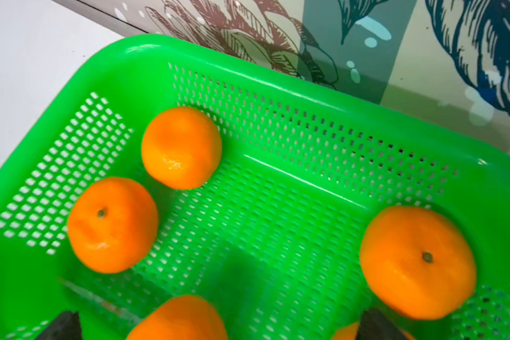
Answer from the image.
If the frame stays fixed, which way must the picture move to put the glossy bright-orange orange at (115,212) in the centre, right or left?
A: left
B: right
B
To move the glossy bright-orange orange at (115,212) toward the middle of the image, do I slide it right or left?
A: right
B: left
A
